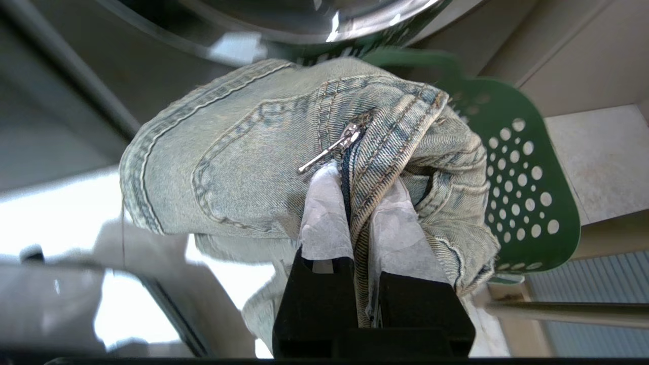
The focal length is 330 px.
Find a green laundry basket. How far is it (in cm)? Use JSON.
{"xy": [533, 214], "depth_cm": 47.6}
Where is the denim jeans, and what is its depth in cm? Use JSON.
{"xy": [213, 185], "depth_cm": 15.9}
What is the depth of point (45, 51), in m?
0.42
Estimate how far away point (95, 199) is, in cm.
65.8
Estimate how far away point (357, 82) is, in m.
0.14
